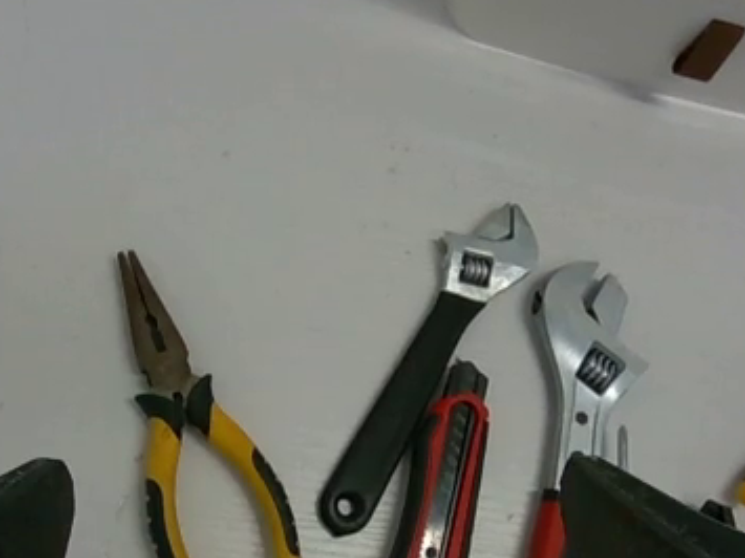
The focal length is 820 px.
Operator: is the yellow pliers near (179,399) left of the jaws
Robot: Yes
Operator: Work out how far left or right the red-handled wrench near (580,309) is from the claw. (in mm)
Robot: 123 right
Operator: Is the black-handled wrench near (487,259) on the gripper's right or left side?
Robot: right
Operator: If we only count the gripper's forward direction, how far is the black-handled wrench near (487,259) from the fingertips? (in mm) Digits only.
Robot: 225
Operator: What's the forward offset of the yellow pliers near (179,399) from the fingertips along the tool axis? (in mm) Digits only.
Robot: 135
Operator: Would the hand remain short of the red-handled wrench near (580,309) following a 500 mm forward move along its axis?
Robot: No
